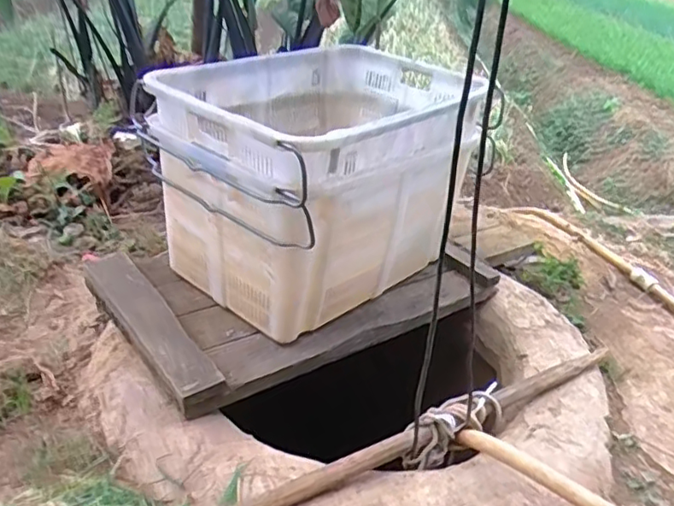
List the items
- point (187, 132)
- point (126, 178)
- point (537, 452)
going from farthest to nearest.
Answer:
point (126, 178)
point (187, 132)
point (537, 452)

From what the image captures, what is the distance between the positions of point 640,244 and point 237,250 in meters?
1.72

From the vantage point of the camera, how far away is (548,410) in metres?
1.22

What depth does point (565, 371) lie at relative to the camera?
4.321 feet

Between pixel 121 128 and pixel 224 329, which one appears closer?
pixel 224 329

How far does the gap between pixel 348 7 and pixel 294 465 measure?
1.66m

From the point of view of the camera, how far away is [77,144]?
1864 mm

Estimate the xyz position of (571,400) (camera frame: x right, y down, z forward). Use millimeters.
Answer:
(495, 311, 1261)

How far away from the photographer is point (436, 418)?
1108 mm

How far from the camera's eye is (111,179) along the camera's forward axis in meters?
1.73

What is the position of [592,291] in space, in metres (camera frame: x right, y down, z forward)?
(0.776, 0.118, 1.814)

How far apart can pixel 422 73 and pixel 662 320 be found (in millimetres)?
1021

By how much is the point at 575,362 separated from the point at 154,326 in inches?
36.16

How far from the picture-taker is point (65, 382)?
3.894 ft

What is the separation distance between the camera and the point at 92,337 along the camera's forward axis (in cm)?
128.8

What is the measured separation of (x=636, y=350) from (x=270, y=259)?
1010mm

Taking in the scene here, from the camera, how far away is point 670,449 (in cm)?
121.3

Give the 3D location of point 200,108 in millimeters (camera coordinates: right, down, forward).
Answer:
(-249, -262, 1087)

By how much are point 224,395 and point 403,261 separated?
0.55 meters

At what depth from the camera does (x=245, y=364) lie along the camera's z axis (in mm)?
1184

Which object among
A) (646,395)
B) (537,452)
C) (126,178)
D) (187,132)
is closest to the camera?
(537,452)

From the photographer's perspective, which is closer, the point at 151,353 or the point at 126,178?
the point at 151,353

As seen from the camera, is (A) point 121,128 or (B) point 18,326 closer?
(B) point 18,326
